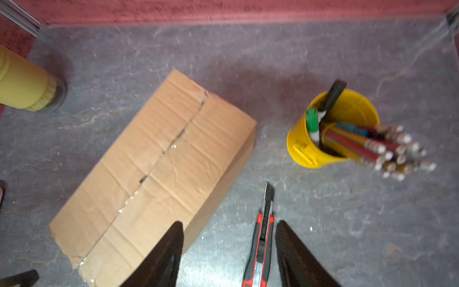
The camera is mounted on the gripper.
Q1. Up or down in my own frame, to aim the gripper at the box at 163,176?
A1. down

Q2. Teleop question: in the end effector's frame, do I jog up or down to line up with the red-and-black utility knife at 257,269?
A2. down

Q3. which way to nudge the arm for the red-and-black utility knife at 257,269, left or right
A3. right

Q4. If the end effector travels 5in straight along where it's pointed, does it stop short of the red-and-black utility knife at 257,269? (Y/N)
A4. N

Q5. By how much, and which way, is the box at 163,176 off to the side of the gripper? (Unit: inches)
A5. left by 2.7

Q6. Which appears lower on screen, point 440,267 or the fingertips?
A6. point 440,267

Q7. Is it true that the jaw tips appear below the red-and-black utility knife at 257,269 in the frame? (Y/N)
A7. N

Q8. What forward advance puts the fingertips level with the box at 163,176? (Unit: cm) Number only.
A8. 8.0

